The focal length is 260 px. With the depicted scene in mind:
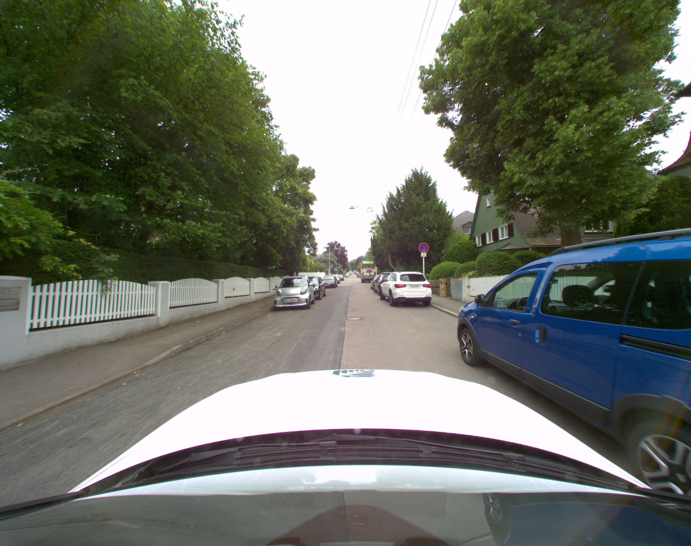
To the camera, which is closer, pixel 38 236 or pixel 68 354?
pixel 38 236

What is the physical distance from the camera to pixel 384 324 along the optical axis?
764cm

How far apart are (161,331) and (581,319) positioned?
9.02 m

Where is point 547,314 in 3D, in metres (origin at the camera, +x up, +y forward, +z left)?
(-0.43, 2.60, -1.98)

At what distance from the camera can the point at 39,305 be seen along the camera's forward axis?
484 cm

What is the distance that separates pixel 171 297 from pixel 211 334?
2.61 m

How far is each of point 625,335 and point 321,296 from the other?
14992mm

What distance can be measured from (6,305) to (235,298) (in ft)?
27.3

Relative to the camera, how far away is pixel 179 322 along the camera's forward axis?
27.9ft

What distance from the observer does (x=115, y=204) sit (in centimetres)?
590

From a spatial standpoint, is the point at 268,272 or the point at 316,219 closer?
the point at 268,272

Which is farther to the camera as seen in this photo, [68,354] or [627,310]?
[68,354]

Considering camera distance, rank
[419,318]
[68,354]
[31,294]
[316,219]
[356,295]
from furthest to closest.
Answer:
[316,219] > [356,295] > [419,318] > [68,354] > [31,294]

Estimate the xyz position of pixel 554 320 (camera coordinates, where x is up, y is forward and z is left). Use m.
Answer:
(-0.46, 2.48, -1.96)

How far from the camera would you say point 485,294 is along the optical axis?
3938 mm

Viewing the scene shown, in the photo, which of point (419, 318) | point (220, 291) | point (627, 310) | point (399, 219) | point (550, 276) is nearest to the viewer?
point (627, 310)

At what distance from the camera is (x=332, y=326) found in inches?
296

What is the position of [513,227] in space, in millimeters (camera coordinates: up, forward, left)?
(3116, 18545, -11707)

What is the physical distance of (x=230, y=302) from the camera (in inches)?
481

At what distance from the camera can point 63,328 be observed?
17.3ft

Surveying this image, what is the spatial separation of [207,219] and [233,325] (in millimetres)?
3786

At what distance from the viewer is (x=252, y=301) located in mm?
14791

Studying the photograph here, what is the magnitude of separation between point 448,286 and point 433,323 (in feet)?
29.8
